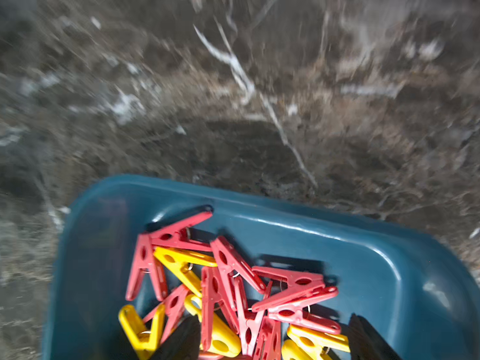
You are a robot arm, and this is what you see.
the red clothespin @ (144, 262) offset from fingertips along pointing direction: 8.0 centimeters
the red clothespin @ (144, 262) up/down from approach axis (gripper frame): down: 3.9 centimeters
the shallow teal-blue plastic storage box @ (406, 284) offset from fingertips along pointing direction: 5.7 centimeters
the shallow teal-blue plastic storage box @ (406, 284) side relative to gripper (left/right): right
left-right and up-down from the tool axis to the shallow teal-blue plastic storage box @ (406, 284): right: 9.8 centimeters, then down: 3.7 centimeters
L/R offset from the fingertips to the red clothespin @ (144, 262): left: 10.9 centimeters
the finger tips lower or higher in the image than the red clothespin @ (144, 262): lower
